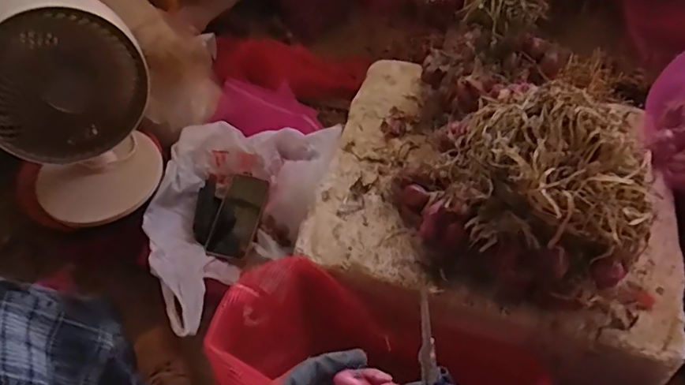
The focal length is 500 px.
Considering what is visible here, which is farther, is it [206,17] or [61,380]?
[206,17]

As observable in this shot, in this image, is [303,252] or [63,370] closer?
[63,370]

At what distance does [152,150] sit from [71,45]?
302 millimetres

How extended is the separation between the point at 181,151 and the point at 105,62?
0.741ft

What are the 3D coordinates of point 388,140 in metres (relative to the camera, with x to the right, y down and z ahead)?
(0.066, -0.075, 0.713)

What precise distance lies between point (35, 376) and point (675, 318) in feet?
2.074

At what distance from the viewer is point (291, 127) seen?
1.024 metres

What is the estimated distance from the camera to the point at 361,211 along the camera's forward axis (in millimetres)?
642

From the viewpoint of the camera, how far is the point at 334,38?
1.361 meters

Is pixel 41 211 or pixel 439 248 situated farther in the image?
pixel 41 211

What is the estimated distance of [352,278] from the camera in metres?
0.598

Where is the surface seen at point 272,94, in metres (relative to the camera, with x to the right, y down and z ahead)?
(-0.150, -0.211, 1.076)

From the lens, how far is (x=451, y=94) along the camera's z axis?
2.270ft

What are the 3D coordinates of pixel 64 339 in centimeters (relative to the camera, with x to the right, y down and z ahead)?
(-23.3, 12.4, 42.1)

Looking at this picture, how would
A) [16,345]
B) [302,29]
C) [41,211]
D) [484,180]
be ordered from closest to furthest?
[16,345]
[484,180]
[41,211]
[302,29]

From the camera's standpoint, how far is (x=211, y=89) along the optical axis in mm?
1004

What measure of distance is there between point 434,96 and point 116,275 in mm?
740

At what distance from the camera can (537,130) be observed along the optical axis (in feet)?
1.588

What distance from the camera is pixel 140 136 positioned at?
36.41 inches

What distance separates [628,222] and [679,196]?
0.284 metres

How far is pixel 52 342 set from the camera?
0.413 m

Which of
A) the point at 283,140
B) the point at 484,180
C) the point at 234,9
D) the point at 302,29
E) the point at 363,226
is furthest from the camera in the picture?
the point at 234,9

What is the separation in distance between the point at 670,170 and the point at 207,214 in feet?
2.404
